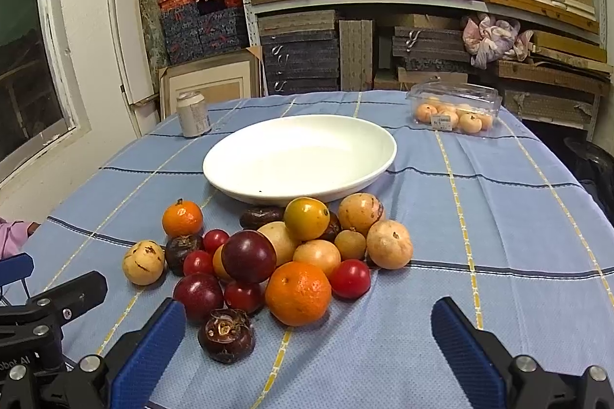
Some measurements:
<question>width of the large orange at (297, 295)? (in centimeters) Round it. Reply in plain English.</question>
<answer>The large orange at (297, 295) is roughly 5 centimeters across.</answer>
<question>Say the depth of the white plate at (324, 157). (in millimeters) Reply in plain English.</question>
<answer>Along the camera's viewing axis, the white plate at (324, 157) is 429 millimeters out.</answer>
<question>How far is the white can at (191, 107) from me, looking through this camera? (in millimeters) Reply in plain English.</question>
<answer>Measured from the camera, the white can at (191, 107) is 552 millimeters away.</answer>
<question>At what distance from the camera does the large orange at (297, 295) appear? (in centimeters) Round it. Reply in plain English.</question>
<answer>The distance between the lens and the large orange at (297, 295) is 20 centimeters.</answer>
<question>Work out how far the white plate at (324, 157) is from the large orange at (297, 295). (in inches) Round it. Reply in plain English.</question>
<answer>The vector from the white plate at (324, 157) to the large orange at (297, 295) has a length of 11 inches.</answer>
